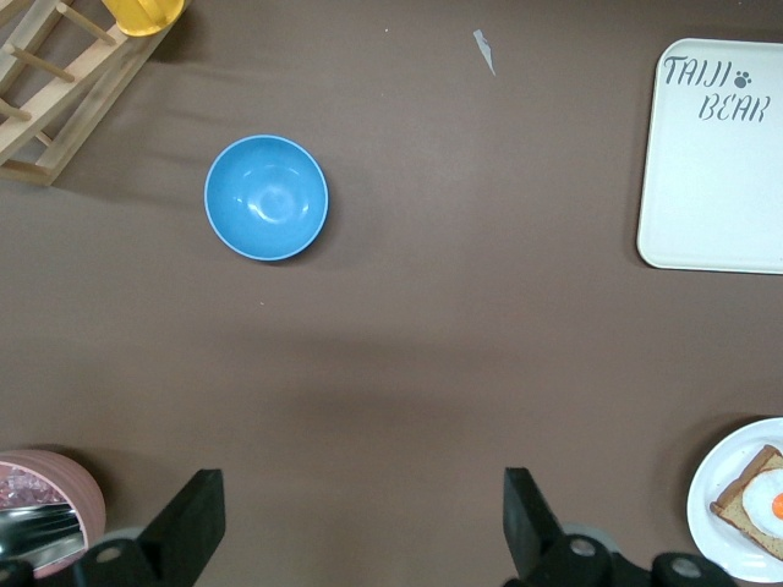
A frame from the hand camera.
Tell me how far into the scene the blue bowl @ (264, 188) sits, measured from the camera.
It's 54.8cm away.
How far apart are the pink bowl @ (64, 473) and the plate @ (711, 217) in real space, point to point?
I get 81.3cm.
Could you tell me the width of the blue bowl @ (264, 188)?
13.3cm wide.
